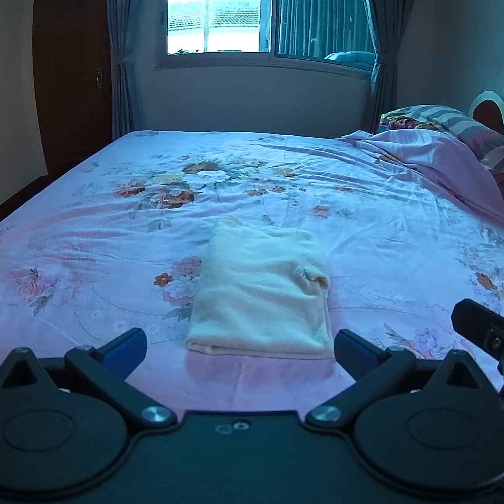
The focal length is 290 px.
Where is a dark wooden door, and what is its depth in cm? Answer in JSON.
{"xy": [75, 85], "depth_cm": 179.3}
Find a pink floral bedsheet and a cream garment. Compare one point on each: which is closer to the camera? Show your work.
Pink floral bedsheet: pixel (94, 240), depth ≈ 55.3 cm
Cream garment: pixel (260, 295), depth ≈ 39.0 cm
Depths: 39.0 < 55.3
Closer to the camera: cream garment
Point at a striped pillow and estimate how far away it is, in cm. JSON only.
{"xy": [454, 124], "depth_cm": 85.4}
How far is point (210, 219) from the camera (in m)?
0.621
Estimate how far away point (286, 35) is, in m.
1.724
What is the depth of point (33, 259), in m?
0.495
